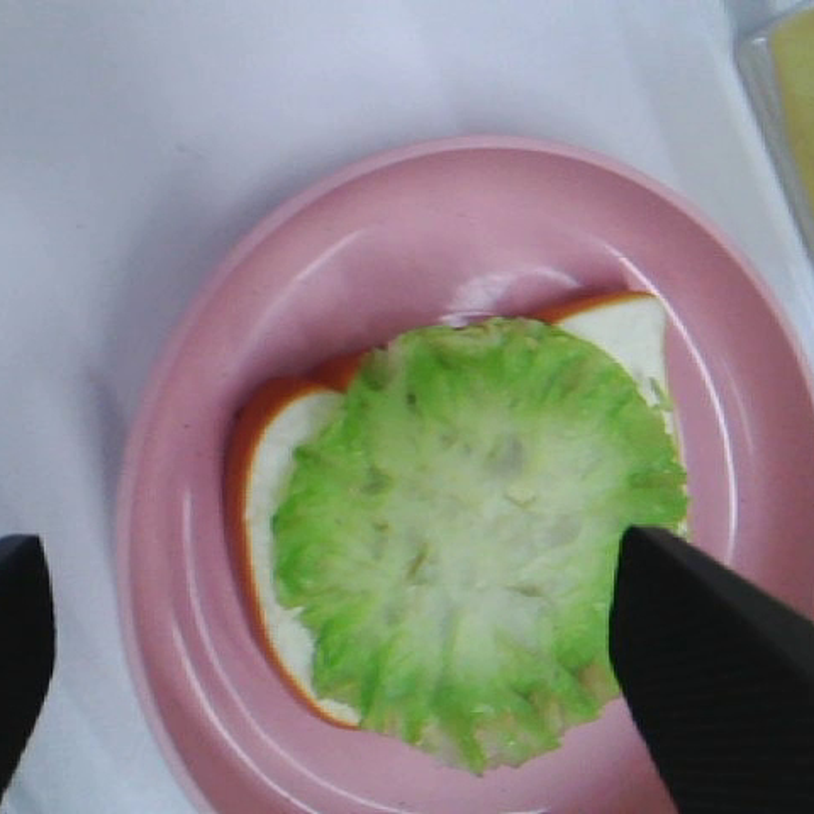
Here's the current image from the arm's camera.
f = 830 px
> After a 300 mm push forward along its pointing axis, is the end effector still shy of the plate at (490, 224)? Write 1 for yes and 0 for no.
0
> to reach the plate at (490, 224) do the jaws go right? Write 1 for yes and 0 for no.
1
